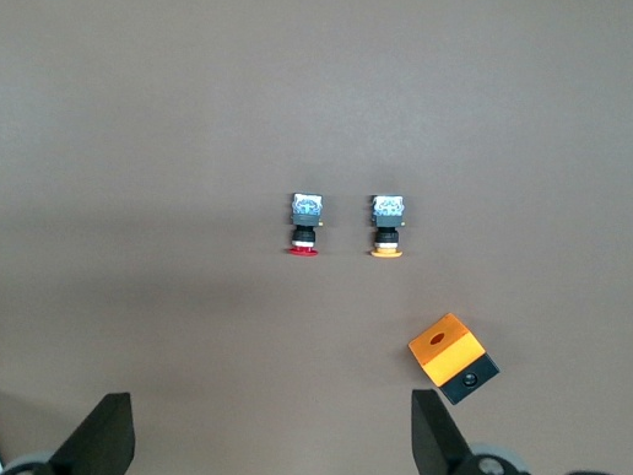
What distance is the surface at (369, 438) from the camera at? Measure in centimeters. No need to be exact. Roughly 66 cm from the viewpoint.
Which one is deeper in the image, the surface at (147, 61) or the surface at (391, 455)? Probably the surface at (391, 455).
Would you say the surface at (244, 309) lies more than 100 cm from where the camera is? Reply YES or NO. NO.
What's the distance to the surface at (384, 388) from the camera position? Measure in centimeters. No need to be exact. 65 cm or so.
